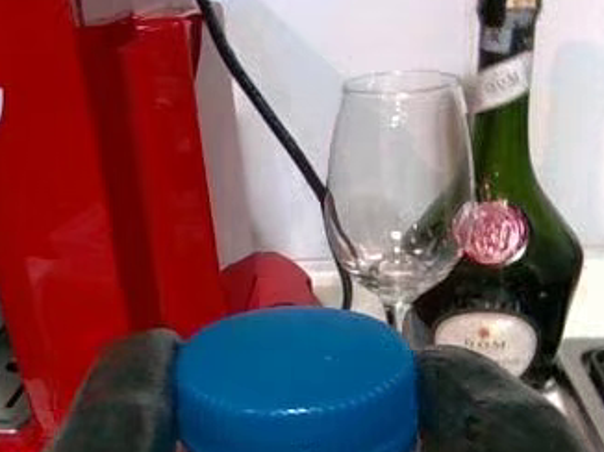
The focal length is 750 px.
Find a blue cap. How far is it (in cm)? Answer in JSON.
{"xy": [295, 395], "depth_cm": 8.2}
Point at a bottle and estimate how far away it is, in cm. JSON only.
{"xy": [501, 306], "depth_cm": 41.2}
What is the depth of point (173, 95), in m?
0.35
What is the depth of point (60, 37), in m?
0.30
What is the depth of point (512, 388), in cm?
8.1
